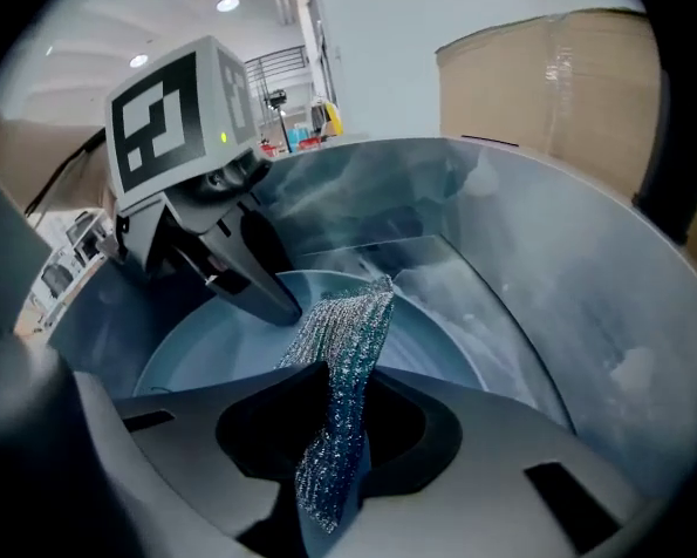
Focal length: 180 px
Which is more close to camera, pixel column 499, row 164 or pixel column 403, row 116? Between pixel column 403, row 116 and pixel column 499, row 164, the nearer to the camera turns out to be pixel column 499, row 164.
how much further back is pixel column 384, row 225 compared to pixel column 268, row 178
Report lengths in m. With pixel column 268, row 178 set to zero depth, pixel column 384, row 225 sits at 0.051 metres.
Where along the depth axis is pixel column 209, row 251, counting from the camera in m? Pixel column 209, row 251 sits 0.083 metres from the camera.
Pixel column 268, row 178 from pixel column 403, row 116, distance in m? Straight-line distance, pixel column 268, row 178 to pixel column 403, row 116: 0.618 metres.
